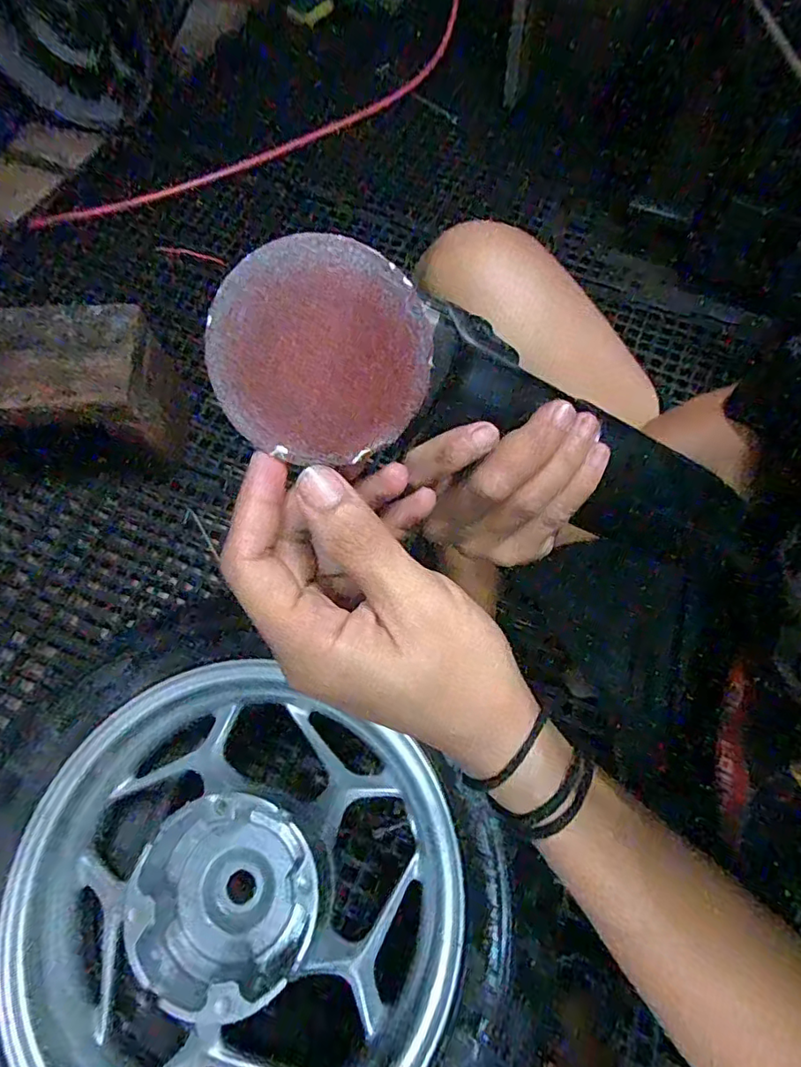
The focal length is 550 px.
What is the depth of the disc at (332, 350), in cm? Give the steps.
Opposite edges: (315, 232), (315, 465)
Actual span ≈ 7.8 cm
Span in the image = 465 - 232 = 233 px
Distance from the camera = focal length · actual span / span in the image = 550 · 7.8 / 233 = 18.4 cm
